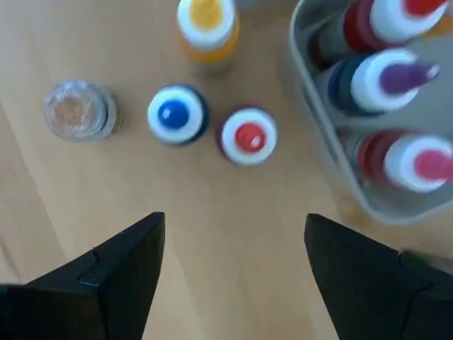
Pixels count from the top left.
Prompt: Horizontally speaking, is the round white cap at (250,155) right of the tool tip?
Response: yes

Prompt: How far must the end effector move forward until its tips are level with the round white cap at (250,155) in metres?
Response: 0.05

